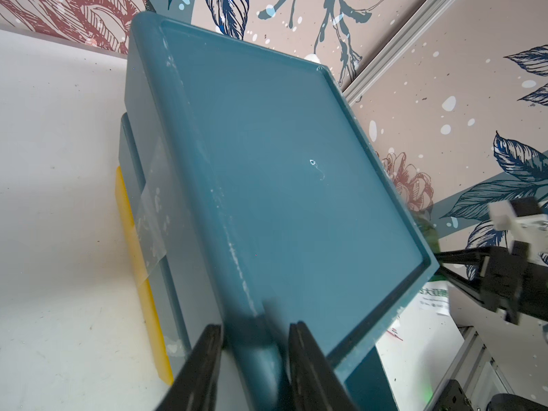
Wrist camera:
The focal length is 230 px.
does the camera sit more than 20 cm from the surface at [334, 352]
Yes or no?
No
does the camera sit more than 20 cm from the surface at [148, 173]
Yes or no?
No
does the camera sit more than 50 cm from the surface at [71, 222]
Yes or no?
No
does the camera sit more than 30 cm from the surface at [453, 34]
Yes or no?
Yes
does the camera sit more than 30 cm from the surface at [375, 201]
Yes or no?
No
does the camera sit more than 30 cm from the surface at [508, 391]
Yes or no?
Yes
